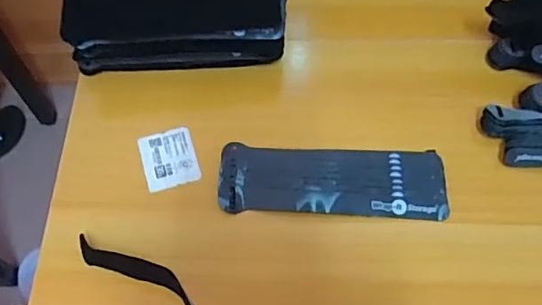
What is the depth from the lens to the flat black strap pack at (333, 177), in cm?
45.5
